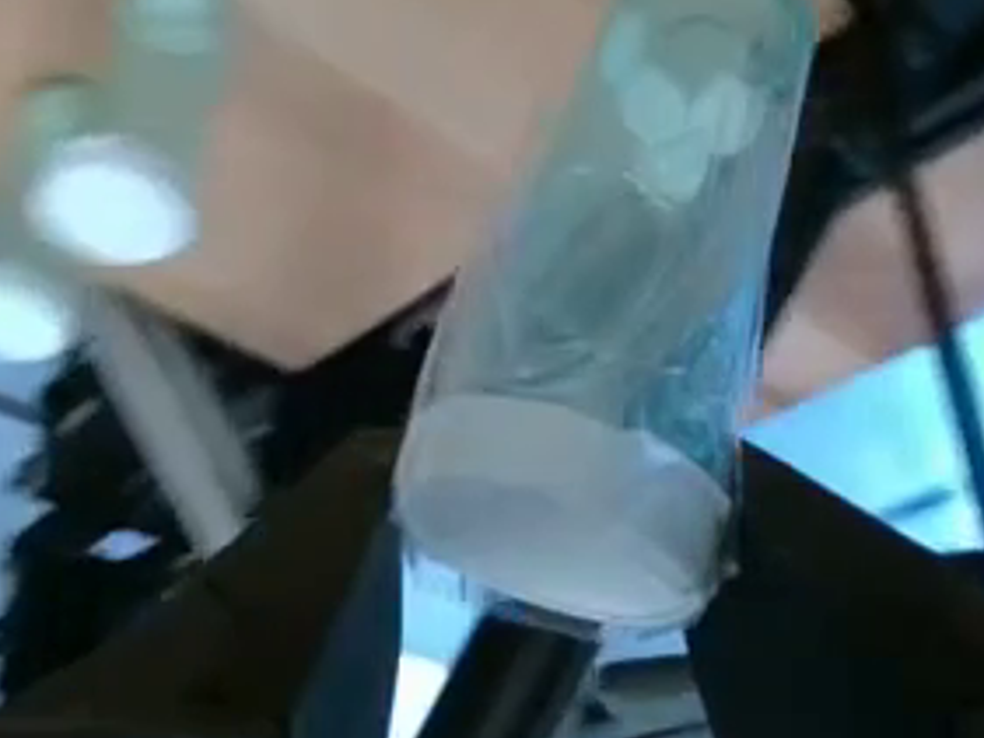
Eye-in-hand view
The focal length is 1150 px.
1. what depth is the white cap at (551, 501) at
8.6 cm
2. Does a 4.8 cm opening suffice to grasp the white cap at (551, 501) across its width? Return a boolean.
True
